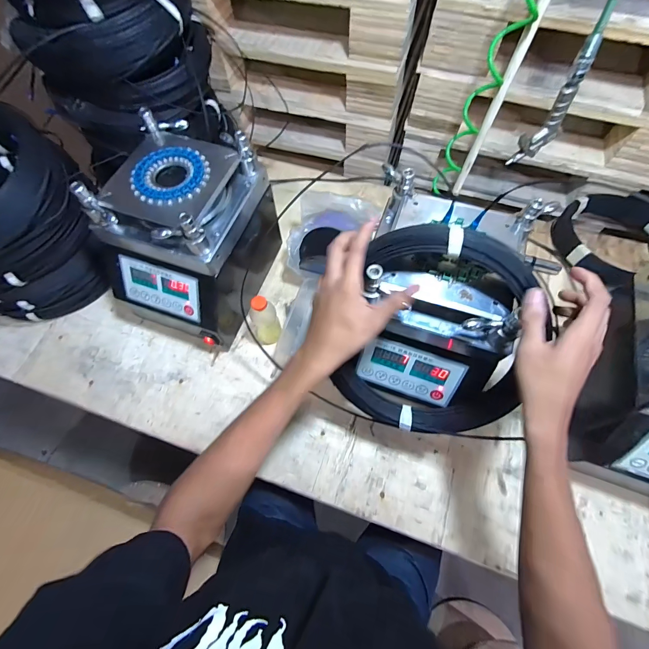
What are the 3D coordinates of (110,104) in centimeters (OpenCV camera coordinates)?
(-42.5, -43.8, 64.1)

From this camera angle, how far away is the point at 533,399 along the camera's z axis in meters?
0.33

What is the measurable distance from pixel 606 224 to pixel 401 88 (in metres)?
0.64

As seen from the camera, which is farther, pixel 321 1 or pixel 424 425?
pixel 321 1

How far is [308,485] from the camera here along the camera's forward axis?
0.57 metres

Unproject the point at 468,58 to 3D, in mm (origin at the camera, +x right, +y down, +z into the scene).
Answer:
(287, -529, 642)

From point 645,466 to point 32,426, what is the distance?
6.143 ft

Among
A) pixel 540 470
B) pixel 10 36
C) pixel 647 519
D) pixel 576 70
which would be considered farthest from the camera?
pixel 10 36

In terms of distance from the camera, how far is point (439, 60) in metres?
0.65

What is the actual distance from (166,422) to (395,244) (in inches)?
20.96

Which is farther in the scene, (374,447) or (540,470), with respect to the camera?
(374,447)

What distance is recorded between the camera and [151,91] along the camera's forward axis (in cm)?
62.9

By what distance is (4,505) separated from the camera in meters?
0.75

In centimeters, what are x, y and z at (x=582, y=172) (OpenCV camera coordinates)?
(61.8, -36.4, 77.3)

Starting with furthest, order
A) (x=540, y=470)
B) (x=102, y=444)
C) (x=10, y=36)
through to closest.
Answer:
(x=102, y=444)
(x=10, y=36)
(x=540, y=470)

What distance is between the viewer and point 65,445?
1.38 meters

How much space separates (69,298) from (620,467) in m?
1.02

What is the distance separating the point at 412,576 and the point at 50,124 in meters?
1.46

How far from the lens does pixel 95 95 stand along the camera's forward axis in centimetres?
62.7

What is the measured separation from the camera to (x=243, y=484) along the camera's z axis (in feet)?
1.24

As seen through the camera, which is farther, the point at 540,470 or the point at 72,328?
the point at 72,328

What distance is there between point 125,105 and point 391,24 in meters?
0.56

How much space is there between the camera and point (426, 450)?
23.09 inches
